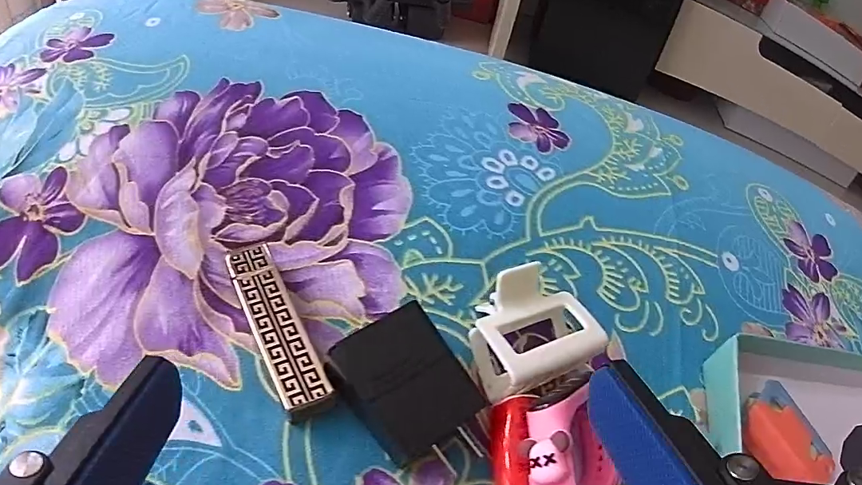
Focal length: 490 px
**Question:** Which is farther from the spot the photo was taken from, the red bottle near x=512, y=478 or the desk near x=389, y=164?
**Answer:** The desk

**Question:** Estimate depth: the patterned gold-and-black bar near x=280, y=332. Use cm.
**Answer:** ~18.8 centimeters

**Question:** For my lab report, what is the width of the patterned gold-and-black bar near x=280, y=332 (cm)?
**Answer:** ~2.0 centimeters

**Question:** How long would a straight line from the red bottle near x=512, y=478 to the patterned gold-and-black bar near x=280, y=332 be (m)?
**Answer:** ~0.106 meters

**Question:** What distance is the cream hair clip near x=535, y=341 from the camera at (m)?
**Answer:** ~0.191 meters

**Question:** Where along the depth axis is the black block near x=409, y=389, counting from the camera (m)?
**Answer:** ~0.167 meters

